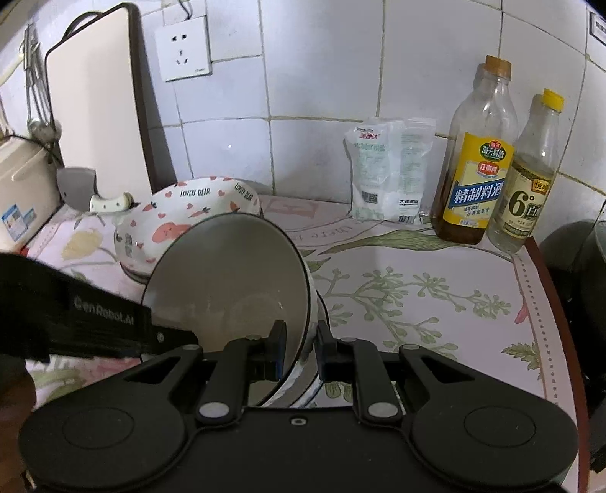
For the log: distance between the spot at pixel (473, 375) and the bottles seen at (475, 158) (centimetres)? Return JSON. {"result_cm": 31.1}
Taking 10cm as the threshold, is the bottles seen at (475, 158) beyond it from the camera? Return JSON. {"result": true}
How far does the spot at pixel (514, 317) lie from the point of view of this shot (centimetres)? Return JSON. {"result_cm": 27.6}
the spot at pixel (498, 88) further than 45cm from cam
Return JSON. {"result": false}
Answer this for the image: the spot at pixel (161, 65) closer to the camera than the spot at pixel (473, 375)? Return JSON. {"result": false}
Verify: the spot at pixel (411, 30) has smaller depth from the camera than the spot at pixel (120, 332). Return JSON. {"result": false}
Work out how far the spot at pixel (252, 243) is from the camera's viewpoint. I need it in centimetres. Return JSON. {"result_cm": 16.3}
